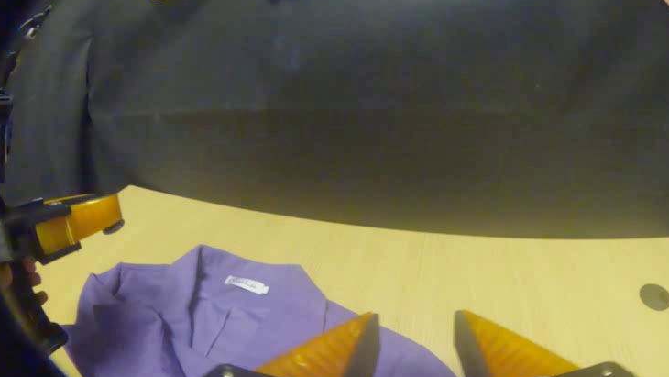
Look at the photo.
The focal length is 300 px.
Which has the larger distance to the camera, the purple collared garment at x=197, y=322 or the light wooden table at x=545, y=285?
Answer:
the purple collared garment
Which of the two, the point at x=550, y=278 or the point at x=392, y=210, is further from the camera?
Answer:
the point at x=392, y=210
How much extra depth does the point at x=273, y=89 have over the point at x=611, y=151?
Answer:
around 13.9 cm
How far away from the viewer does the point at x=432, y=352 sit?
Answer:
around 19.7 cm
What is the distance between the camera and the point at x=447, y=87?
Answer:
around 26.6 cm
What distance separates the point at x=643, y=172 from the camera?
Answer:
around 20.3 cm
